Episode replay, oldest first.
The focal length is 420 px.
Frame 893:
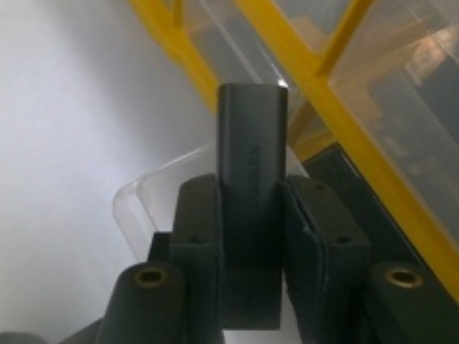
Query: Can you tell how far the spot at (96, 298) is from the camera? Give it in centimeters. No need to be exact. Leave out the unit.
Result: 25
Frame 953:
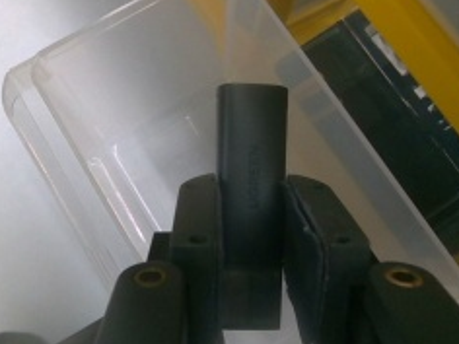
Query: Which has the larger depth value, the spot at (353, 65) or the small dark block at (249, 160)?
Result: spot at (353, 65)
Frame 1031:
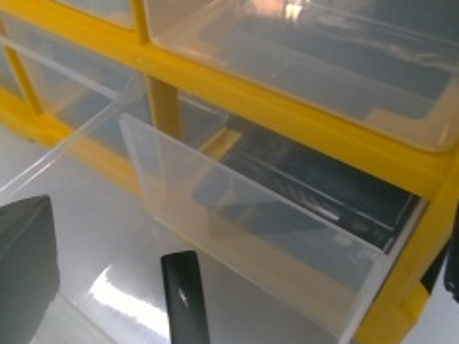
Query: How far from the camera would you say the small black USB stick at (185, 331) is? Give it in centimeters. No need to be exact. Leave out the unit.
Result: 18
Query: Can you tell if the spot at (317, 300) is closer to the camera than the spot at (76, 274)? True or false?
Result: True.
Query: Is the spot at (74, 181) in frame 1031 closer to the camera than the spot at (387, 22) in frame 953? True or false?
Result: False.
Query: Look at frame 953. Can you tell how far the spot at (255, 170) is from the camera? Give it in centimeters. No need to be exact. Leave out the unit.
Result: 10
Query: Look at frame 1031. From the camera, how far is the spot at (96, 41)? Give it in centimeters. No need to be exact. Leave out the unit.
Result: 18
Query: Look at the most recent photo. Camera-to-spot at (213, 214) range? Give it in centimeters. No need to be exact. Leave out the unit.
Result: 19
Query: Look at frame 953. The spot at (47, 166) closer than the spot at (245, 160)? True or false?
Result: False.
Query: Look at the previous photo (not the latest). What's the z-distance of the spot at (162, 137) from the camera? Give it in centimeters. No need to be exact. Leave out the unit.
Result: 22
